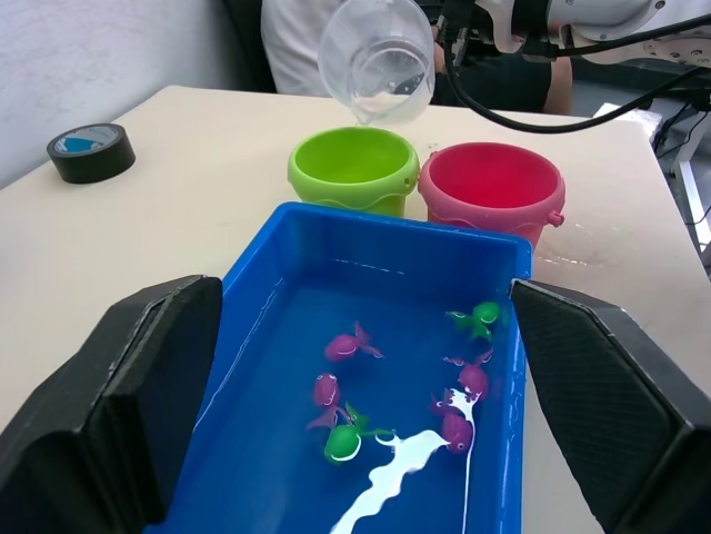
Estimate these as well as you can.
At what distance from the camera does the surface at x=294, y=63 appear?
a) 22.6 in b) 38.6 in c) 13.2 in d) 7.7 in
b
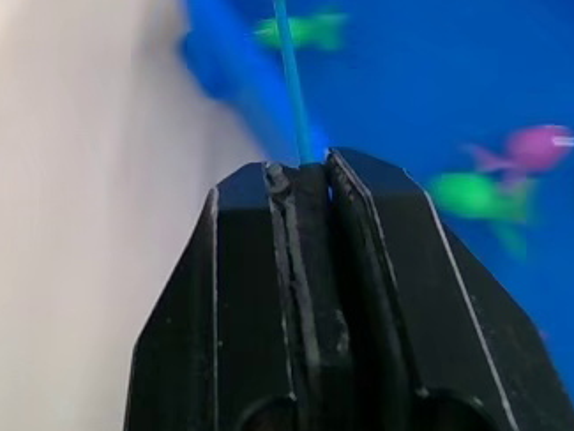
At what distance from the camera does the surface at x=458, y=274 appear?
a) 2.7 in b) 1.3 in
a
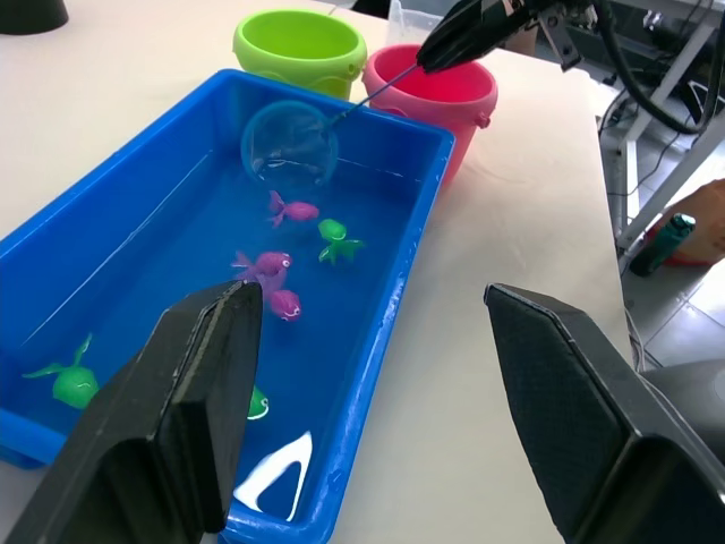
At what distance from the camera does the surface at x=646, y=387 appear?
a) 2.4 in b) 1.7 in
a
